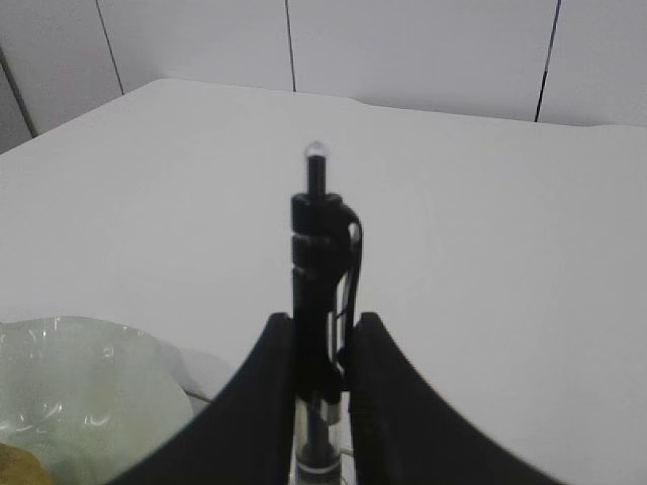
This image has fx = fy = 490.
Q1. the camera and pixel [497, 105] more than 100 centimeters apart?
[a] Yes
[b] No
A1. [b]

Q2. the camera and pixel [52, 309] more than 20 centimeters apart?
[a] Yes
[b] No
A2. [a]

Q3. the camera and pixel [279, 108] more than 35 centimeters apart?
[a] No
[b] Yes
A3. [b]

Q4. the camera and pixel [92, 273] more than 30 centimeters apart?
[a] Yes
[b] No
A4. [a]

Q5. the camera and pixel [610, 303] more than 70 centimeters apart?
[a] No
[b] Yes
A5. [a]

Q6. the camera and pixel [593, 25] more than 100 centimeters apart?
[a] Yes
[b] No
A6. [b]

